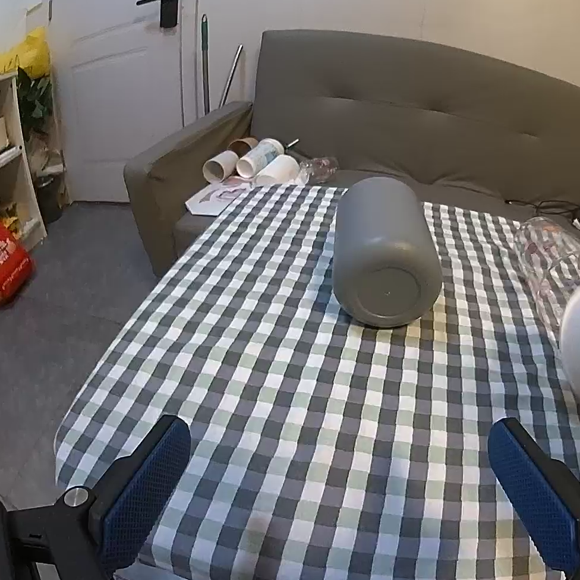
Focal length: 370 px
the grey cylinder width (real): 2.5 inches.
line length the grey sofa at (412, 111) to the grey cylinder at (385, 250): 38.0 inches.
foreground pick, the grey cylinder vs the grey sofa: The grey cylinder.
